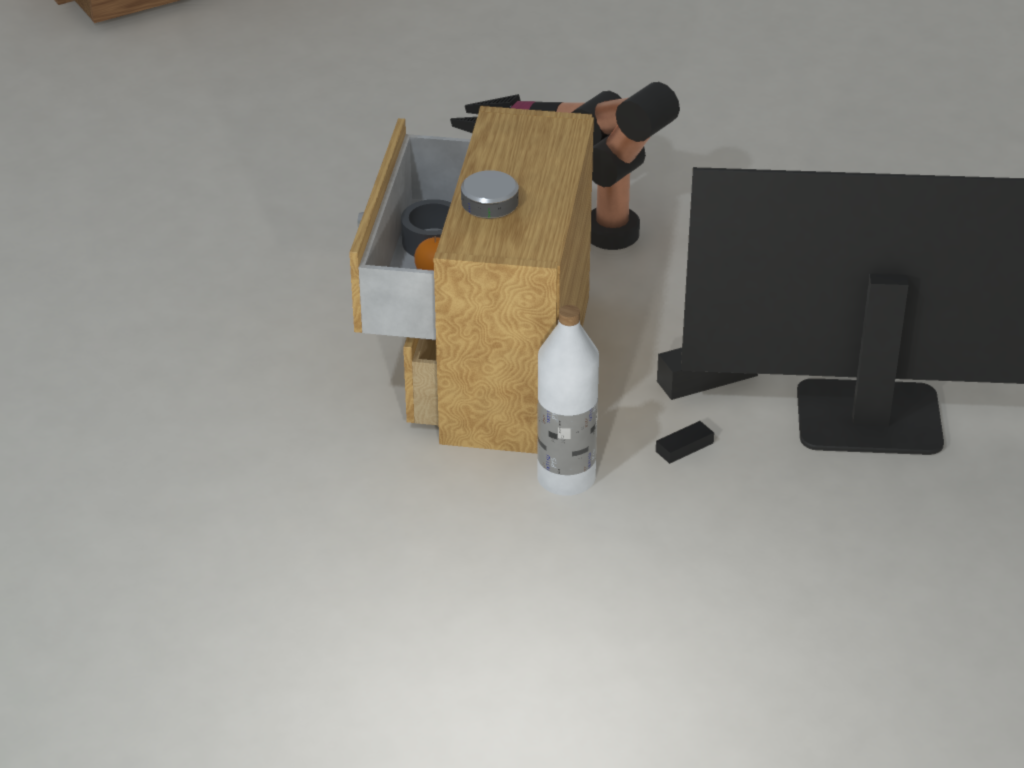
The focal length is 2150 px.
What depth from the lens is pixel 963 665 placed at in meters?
2.935

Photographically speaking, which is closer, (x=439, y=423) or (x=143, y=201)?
(x=439, y=423)

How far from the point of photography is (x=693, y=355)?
3.291 metres

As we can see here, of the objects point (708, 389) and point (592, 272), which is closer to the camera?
point (708, 389)

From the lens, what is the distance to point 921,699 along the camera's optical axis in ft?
9.469

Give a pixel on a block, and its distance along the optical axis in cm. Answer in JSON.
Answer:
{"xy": [684, 442], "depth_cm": 327.2}

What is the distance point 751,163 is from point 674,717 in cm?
137.7

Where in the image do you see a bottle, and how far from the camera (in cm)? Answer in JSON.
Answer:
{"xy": [567, 407], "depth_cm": 310.5}

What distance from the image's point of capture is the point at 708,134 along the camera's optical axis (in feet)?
13.131

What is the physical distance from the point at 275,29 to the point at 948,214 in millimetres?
1708

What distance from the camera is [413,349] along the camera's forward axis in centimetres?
324.7

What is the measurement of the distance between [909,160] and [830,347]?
0.793 meters

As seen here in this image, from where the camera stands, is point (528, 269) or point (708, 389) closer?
point (528, 269)

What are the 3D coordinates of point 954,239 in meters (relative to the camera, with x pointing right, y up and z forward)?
(0.645, 0.211, 3.128)

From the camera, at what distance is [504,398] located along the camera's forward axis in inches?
127.07

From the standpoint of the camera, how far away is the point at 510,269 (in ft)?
10.096

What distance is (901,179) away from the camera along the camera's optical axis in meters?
3.070

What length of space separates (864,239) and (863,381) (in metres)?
0.246

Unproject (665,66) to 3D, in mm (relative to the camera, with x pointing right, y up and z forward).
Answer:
(300, 621, 4198)
